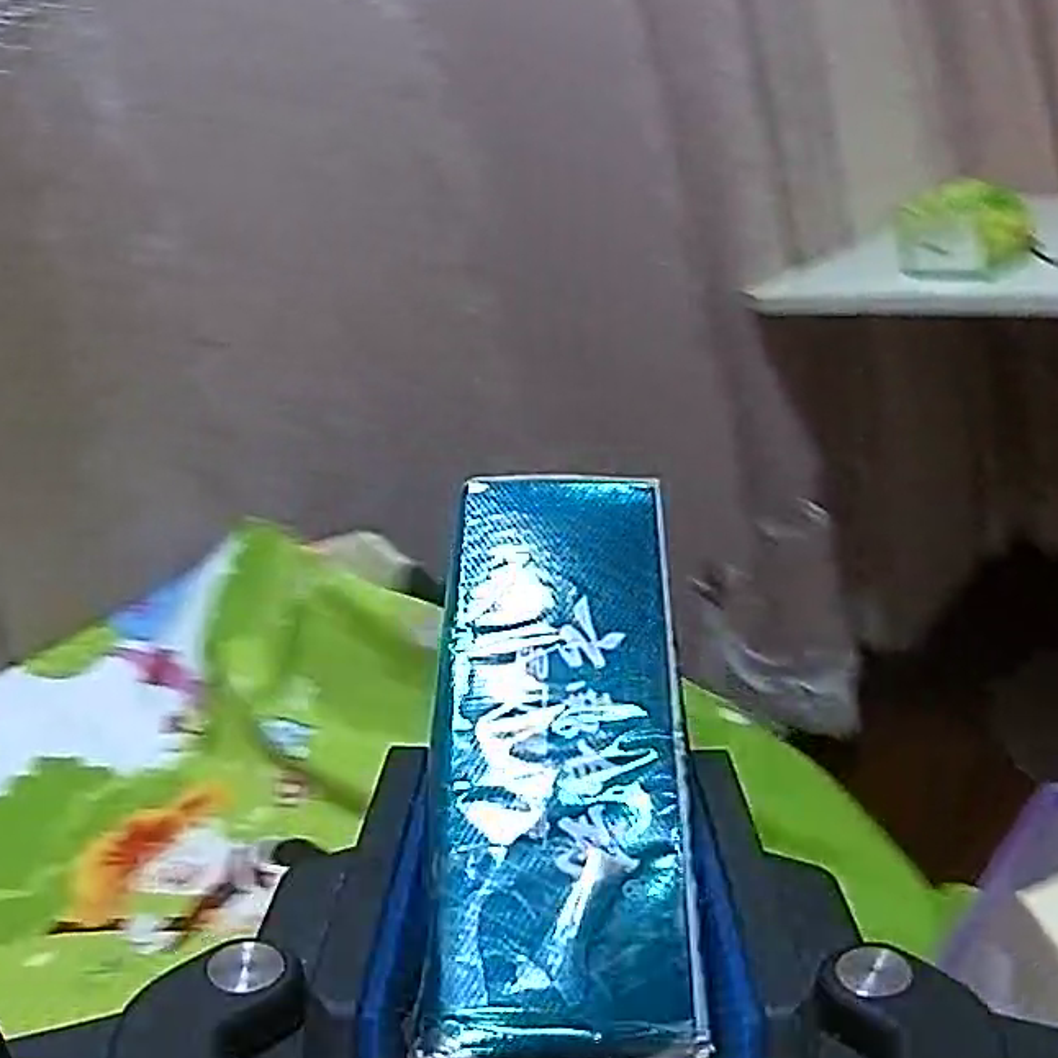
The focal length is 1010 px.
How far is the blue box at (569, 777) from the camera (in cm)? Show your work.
Real size ≈ 2.5 cm
Opposite edges: (438, 777), (687, 777)
Size in pixels = 687 - 438 = 249 px
Depth = focal length · real size / size in pixels = 1010 · 2.5 / 249 = 10.1 cm
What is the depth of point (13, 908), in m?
0.490
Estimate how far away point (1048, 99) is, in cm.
127.4
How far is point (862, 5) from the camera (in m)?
1.223
